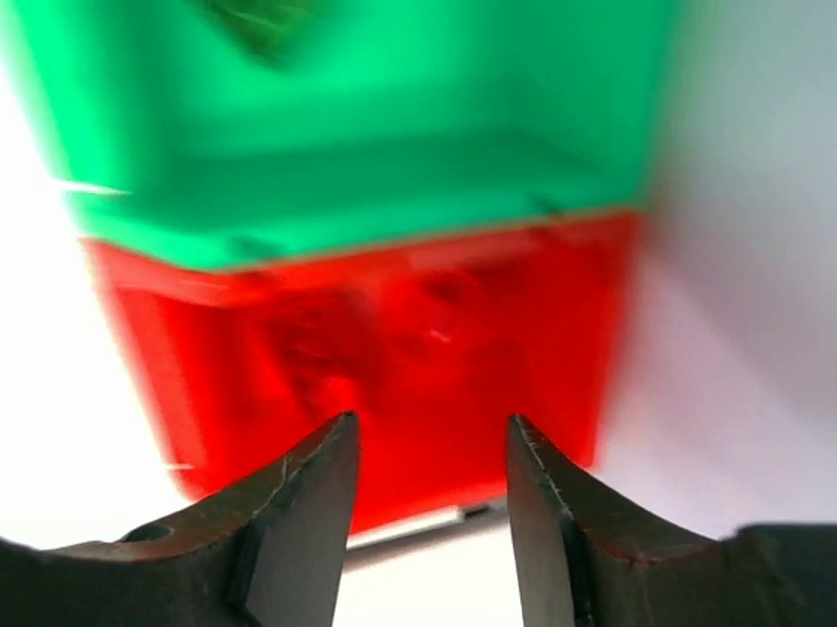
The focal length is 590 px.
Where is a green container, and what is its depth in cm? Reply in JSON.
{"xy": [397, 119], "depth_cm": 22.7}
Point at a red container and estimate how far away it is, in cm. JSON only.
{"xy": [440, 338], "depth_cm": 27.8}
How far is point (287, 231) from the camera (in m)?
0.160
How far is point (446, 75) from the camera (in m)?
0.224
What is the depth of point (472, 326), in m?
0.281
